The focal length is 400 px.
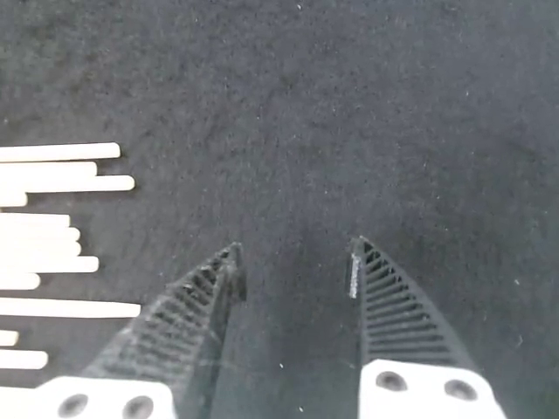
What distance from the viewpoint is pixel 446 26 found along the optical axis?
8.03 inches

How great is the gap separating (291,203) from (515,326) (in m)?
0.11

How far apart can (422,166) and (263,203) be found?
0.248 feet

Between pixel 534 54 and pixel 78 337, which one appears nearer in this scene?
pixel 78 337

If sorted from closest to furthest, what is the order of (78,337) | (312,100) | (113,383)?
1. (113,383)
2. (78,337)
3. (312,100)

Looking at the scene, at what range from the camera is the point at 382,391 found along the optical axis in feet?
0.24

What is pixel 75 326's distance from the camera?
0.489 ft

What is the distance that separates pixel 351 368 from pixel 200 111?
0.12 m

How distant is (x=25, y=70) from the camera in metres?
0.17

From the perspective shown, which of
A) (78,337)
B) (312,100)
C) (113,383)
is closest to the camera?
(113,383)

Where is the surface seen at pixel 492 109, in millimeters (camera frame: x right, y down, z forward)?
(106, -46, 194)

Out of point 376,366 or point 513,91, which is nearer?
point 376,366

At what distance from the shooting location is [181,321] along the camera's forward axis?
96mm

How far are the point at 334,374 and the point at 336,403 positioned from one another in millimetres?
11

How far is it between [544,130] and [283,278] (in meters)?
0.15

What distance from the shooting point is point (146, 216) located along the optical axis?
6.32 inches

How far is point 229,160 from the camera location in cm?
17.0

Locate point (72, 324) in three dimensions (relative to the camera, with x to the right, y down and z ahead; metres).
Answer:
(-0.076, 0.045, 0.149)

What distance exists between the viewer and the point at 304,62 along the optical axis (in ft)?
0.61

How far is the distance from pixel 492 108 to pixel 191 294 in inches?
6.73

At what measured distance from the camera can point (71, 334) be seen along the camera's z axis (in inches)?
5.84

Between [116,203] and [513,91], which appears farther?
[513,91]

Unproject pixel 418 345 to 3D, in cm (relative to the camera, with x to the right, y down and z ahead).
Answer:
(3.2, 3.1, 8.8)
